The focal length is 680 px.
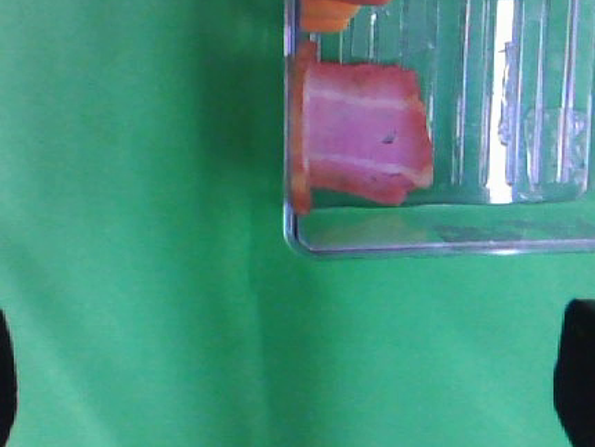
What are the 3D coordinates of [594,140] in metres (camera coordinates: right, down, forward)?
(0.115, -0.032, 0.267)

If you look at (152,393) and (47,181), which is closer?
(47,181)

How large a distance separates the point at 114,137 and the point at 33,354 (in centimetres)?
8.1

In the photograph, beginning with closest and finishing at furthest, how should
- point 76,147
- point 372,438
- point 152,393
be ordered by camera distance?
point 76,147 < point 152,393 < point 372,438

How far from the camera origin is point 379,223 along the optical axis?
0.790 feet

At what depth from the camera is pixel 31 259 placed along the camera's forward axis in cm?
23.5

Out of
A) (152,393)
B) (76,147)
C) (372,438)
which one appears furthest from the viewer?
(372,438)

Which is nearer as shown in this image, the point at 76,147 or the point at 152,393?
the point at 76,147

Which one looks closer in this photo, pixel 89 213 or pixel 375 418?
pixel 89 213

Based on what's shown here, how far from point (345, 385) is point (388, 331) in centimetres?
2.6

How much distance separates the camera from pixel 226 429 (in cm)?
26.0

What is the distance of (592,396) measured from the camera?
0.113 m

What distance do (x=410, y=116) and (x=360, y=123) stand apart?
0.062 ft

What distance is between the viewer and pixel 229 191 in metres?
0.244

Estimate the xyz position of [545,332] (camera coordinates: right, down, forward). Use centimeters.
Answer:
(9.8, 4.3, 27.9)

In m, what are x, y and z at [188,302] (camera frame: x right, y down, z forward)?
(-0.039, 0.028, 0.249)

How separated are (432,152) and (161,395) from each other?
13.3cm

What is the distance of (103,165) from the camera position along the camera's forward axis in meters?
0.234

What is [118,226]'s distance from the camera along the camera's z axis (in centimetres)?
23.9

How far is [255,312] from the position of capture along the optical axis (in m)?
0.254

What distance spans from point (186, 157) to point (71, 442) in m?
0.109

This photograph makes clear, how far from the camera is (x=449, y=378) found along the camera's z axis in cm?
27.4
